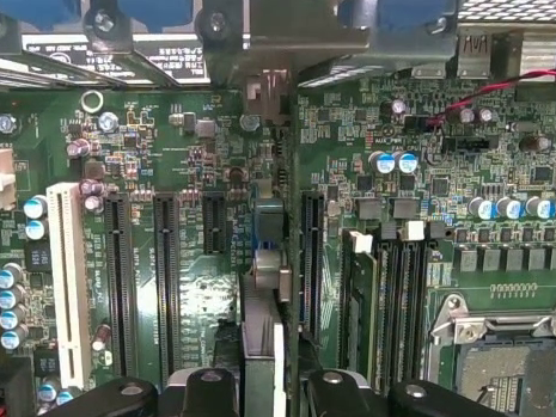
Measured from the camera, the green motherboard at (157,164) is 19.6 centimeters away.
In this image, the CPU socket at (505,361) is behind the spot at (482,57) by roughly 4.4 centimeters.
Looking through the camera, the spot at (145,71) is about 13.1 centimeters away.
